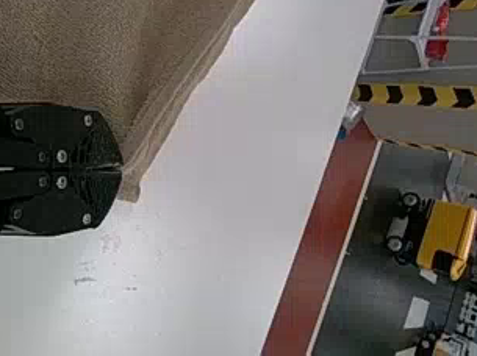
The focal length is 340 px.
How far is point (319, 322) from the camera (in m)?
2.761
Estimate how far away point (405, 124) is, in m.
2.395
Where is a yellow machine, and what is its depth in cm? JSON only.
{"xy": [430, 233], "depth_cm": 350.9}
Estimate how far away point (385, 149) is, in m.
3.185
